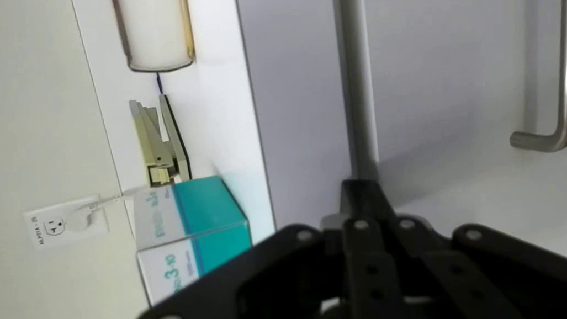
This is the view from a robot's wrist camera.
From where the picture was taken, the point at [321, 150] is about 16.4 cm away.
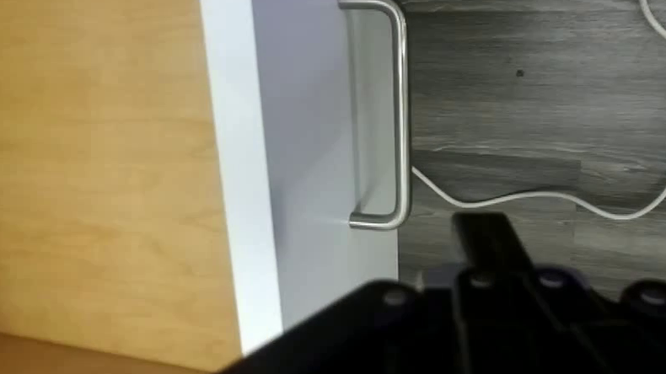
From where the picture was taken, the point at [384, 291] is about 12.0 cm away.
